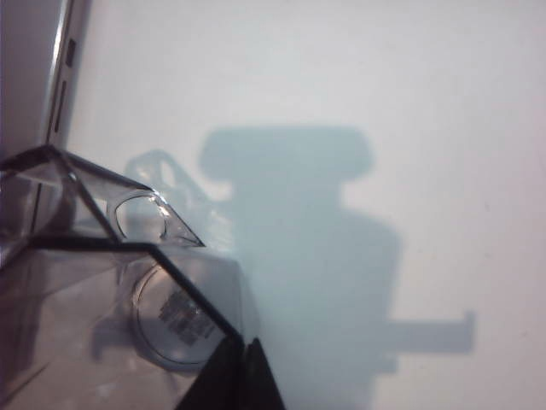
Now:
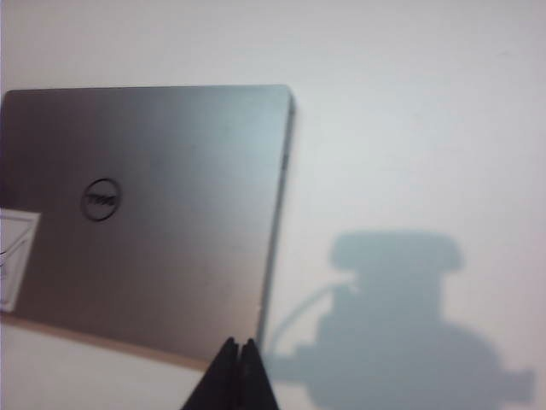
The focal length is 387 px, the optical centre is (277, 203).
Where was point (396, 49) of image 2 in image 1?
out of view
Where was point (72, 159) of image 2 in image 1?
out of view
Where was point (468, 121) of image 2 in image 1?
[362, 18]
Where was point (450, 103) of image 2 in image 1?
out of view
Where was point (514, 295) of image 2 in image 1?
[388, 270]
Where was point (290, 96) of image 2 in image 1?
out of view
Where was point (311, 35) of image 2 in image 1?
out of view
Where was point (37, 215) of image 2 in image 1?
out of view
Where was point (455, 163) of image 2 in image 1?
[337, 81]
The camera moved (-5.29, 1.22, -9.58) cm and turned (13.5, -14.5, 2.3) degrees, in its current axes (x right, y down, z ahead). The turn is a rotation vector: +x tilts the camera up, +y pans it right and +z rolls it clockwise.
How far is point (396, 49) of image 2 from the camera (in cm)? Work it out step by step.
In image 1: out of view, so can't triangulate
Estimated depth: about 32.8 cm
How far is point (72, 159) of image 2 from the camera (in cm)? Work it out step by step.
In image 1: out of view, so can't triangulate
Estimated depth: about 36.7 cm
